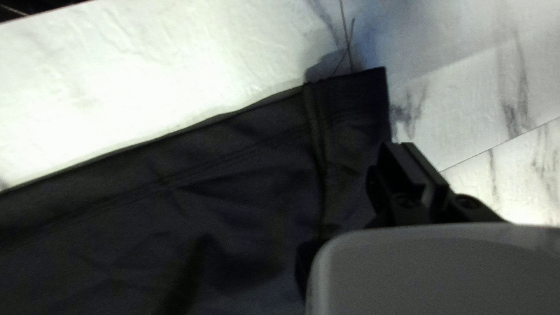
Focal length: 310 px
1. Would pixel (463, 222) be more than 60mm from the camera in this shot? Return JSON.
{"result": true}
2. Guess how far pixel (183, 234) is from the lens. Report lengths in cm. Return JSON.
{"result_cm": 16.8}
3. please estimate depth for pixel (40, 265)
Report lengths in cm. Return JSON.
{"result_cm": 14.9}
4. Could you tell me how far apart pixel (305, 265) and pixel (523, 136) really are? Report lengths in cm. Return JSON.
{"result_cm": 24.8}
